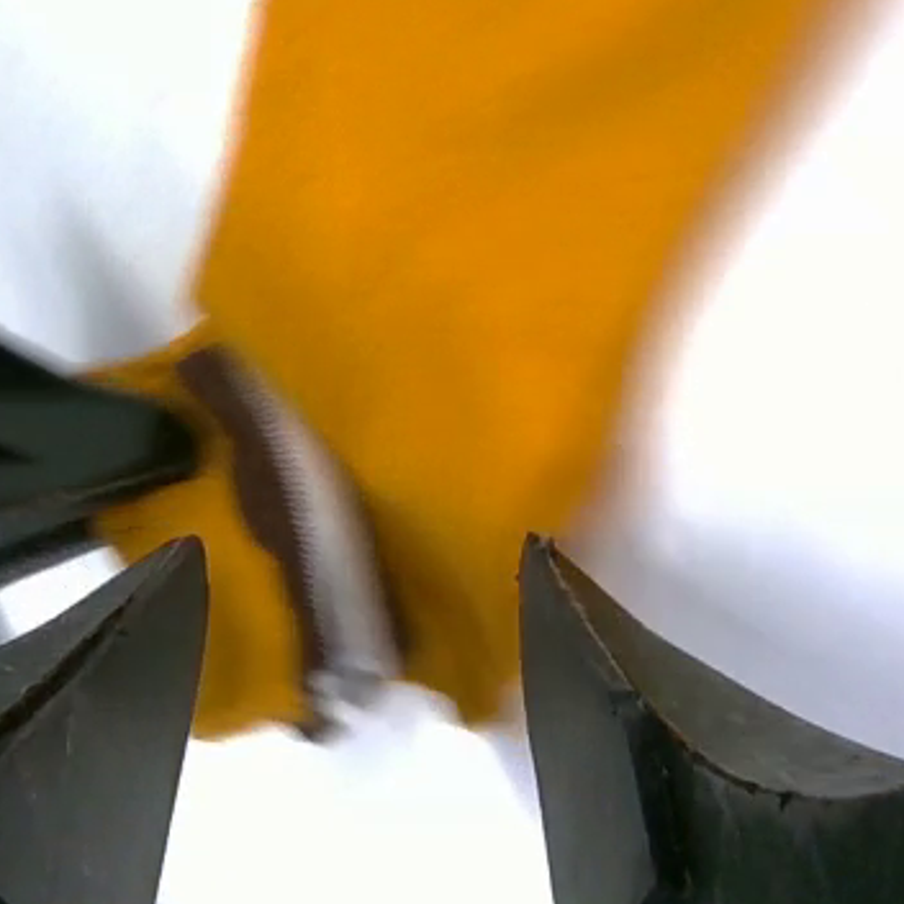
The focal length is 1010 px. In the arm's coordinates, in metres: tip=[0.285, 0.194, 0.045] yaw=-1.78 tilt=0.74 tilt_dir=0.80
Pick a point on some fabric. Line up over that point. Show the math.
Fabric: pixel (538, 34)
Going straight down, the gripper lands at: (457, 494)
Offset right in the picture ≈ 0.009 m
Offset up in the picture ≈ 0.072 m
Picture right, in the arm's axes = (cos(yaw), sin(yaw)) = (cos(-1.78), sin(-1.78)) = (-0.208, -0.978)
Picture up, in the arm's axes = (-sin(yaw), cos(yaw)) = (0.978, -0.208)
Move = offset right × picture right + offset up × picture up = 0.009 × (-0.208, -0.978) + 0.072 × (0.978, -0.208) = (0.069, -0.024) m
Target = tip + move = (0.285, 0.194) + (0.069, -0.024) = (0.354, 0.170) m
Length of the move = √(0.069² + (-0.024)²) = 0.073 m
Lined up before the move (within 0.02 m)? 0.073 ≥ 0.02, so no
